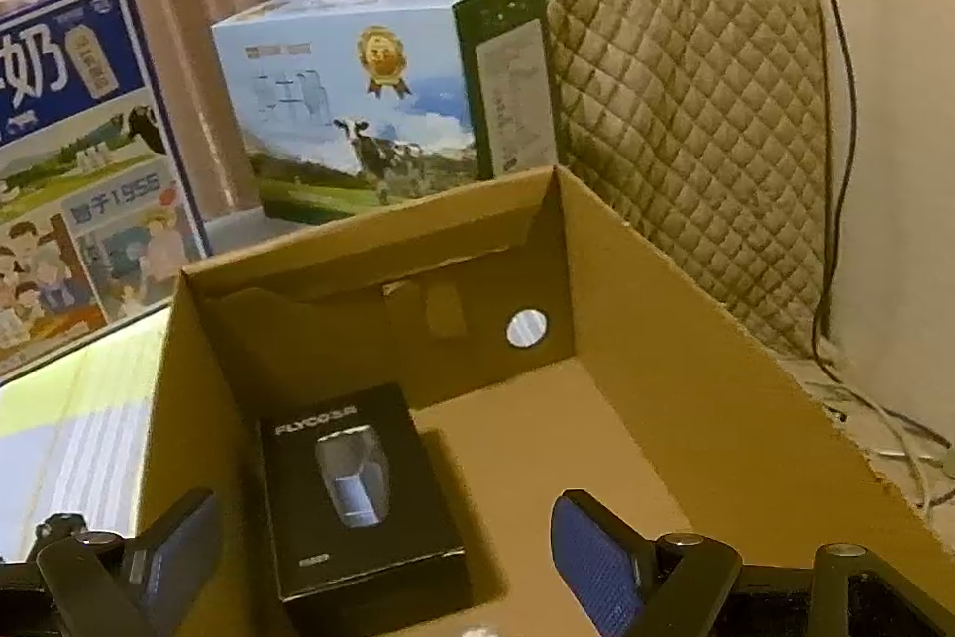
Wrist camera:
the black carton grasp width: 7.8 cm
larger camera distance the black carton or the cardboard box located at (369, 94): The cardboard box
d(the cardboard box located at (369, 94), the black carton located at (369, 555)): 37.2 cm
